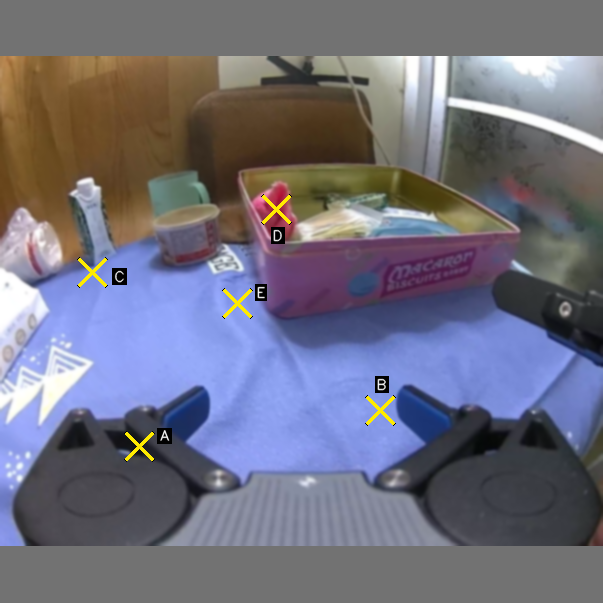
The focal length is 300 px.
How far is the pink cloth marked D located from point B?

about 24.1 centimetres

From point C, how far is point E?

about 26.1 centimetres

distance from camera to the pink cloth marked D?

about 32.9 centimetres

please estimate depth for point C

about 35.7 centimetres

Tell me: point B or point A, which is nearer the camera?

point A

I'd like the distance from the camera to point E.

about 27.6 centimetres

